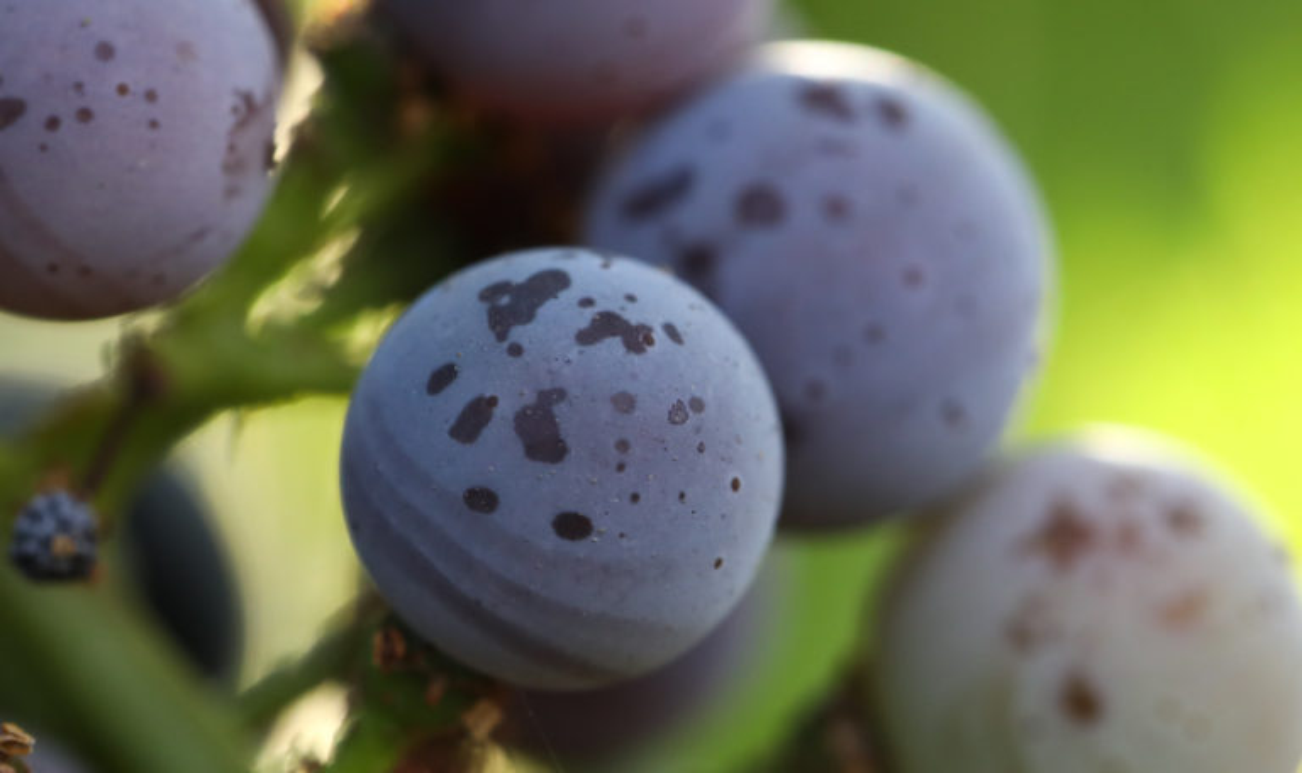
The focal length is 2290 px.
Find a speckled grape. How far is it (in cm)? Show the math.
Pixel: (851, 263)
Edge pixels: (740, 77), (970, 470)
Apparent span = √((970 − 740)² + (470 − 77)²) = 455 px
True span ≈ 1.4 cm
Distance = focal length × true span ÷ apparent span = 2290 × 1.4 ÷ 455 = 7.0 cm
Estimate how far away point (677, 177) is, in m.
0.073
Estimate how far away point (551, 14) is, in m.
0.072
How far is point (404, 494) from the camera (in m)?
0.058
